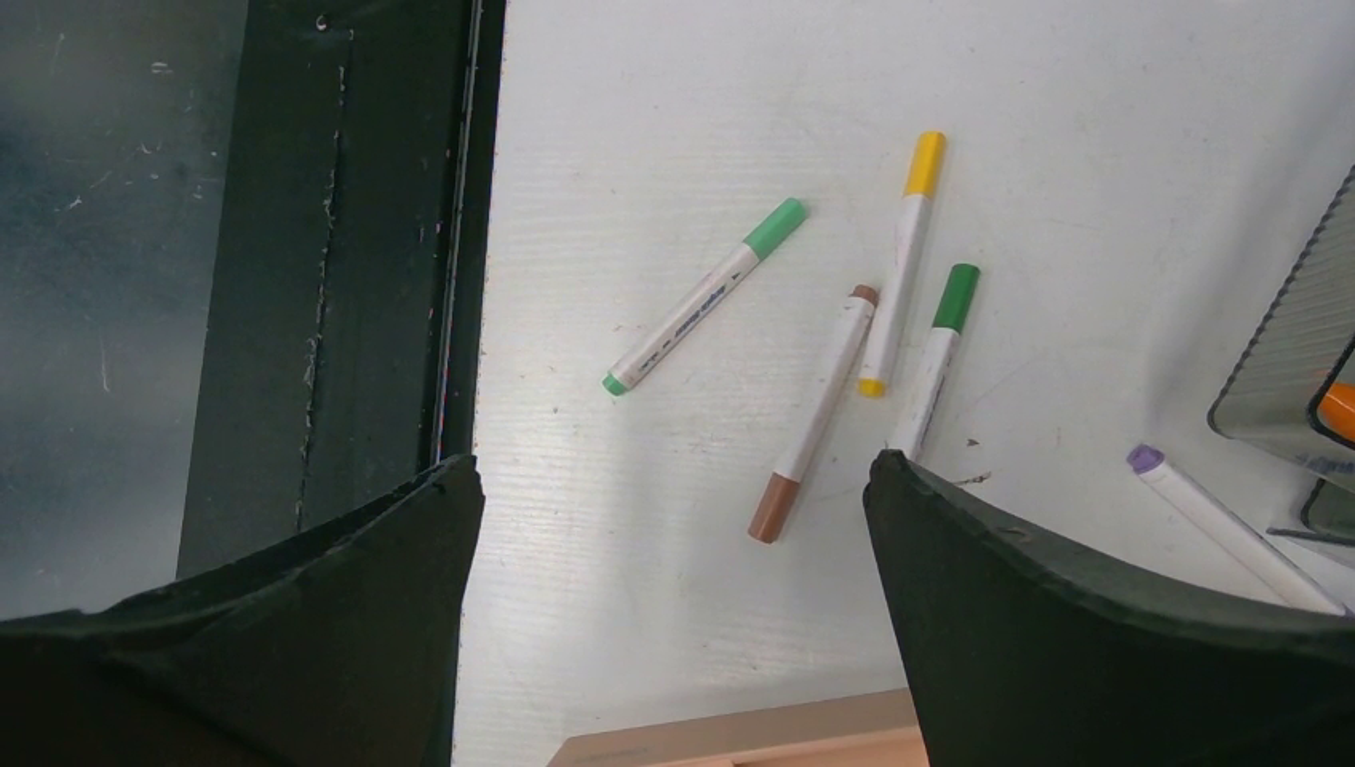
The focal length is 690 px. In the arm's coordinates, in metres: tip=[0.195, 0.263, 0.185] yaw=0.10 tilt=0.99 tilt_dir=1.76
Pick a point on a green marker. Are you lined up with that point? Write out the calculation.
Green marker: at (788, 216)
Going straight down, the gripper lands at: (732, 466)
Error right in the image ~ 0.028 m
Error up in the image ~ 0.114 m
Image right, in the arm's axes = (cos(yaw), sin(yaw)) = (cos(0.10), sin(0.10)) = (0.995, 0.100)
Image up, in the arm's axes = (-sin(yaw), cos(yaw)) = (-0.100, 0.995)
Move = error right * image right + error up * image up = 0.028 * (0.995, 0.100) + 0.114 * (-0.100, 0.995) = (0.016, 0.116) m
New position = tip + move = (0.195, 0.263) + (0.016, 0.116) = (0.211, 0.379) m
Distance to move = sqrt(0.016**2 + 0.116**2) = 0.117 m
Lined up (within 0.02 m)? 0.117 >= 0.02, so no
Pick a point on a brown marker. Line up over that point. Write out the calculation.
Brown marker: at (858, 304)
Going straight down, the gripper lands at: (732, 466)
Error right in the image ~ 0.058 m
Error up in the image ~ 0.071 m
Image right, in the arm's axes = (cos(yaw), sin(yaw)) = (cos(0.10), sin(0.10)) = (0.995, 0.100)
Image up, in the arm's axes = (-sin(yaw), cos(yaw)) = (-0.100, 0.995)
Move = error right * image right + error up * image up = 0.058 * (0.995, 0.100) + 0.071 * (-0.100, 0.995) = (0.051, 0.076) m
New position = tip + move = (0.195, 0.263) + (0.051, 0.076) = (0.246, 0.339) m
Distance to move = sqrt(0.051**2 + 0.076**2) = 0.092 m
Lined up before moving (within 0.02 m)? 0.092 >= 0.02, so no
